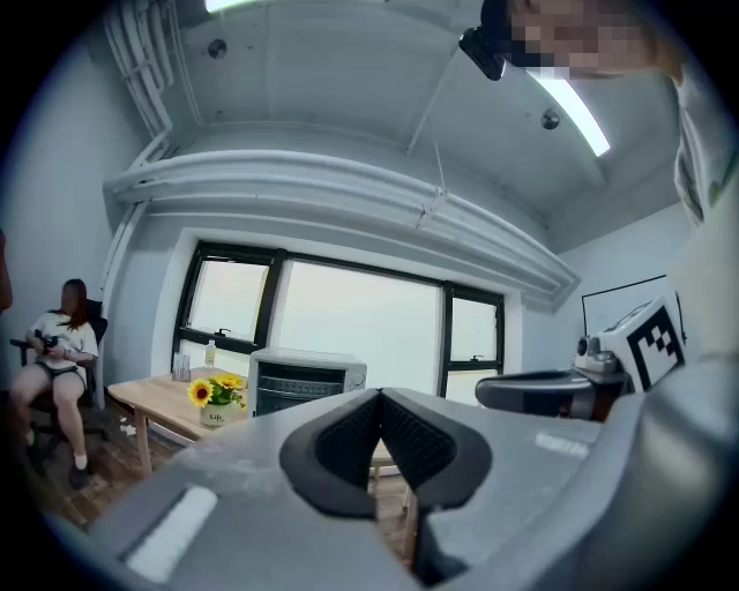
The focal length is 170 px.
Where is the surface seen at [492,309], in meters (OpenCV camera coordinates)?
(1.493, 0.148, 1.884)

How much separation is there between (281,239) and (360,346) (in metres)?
1.126

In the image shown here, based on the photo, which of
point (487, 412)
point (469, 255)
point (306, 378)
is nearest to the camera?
point (487, 412)

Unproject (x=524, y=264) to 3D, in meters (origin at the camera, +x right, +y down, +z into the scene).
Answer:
(1.648, -0.355, 1.491)

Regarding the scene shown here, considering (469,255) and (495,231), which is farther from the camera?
(469,255)

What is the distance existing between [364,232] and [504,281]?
5.237 ft

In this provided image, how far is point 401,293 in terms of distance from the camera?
1.686 m

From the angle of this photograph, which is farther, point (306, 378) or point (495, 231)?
point (495, 231)

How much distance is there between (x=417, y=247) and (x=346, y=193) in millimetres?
739

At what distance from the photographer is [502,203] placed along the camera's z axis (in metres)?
1.662

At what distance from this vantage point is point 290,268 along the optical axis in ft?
4.885

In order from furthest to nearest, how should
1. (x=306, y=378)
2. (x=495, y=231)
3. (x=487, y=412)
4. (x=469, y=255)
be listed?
1. (x=469, y=255)
2. (x=495, y=231)
3. (x=306, y=378)
4. (x=487, y=412)

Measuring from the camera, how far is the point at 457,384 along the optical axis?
1585 mm

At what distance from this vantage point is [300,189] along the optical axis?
99.1cm

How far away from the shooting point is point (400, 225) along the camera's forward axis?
1.366 meters

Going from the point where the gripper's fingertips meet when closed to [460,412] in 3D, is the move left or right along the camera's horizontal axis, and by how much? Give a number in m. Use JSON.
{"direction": "right", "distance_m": 0.032}

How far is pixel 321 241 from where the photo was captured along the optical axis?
128.0 centimetres

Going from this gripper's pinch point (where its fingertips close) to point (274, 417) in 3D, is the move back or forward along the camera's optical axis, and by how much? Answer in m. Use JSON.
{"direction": "back", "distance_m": 0.044}

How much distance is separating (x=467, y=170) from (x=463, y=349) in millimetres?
2061

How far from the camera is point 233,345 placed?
47.82 inches

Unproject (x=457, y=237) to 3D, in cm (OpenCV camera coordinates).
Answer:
(72.2, -50.6, 131.5)

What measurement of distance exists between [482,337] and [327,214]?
2.039 m

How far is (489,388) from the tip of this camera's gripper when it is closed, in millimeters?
98

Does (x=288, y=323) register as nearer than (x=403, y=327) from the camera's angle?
Yes

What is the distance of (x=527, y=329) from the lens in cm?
159.5

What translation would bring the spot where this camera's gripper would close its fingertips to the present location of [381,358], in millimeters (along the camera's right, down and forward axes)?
(88, 495, 1411)

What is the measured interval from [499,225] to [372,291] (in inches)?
47.71
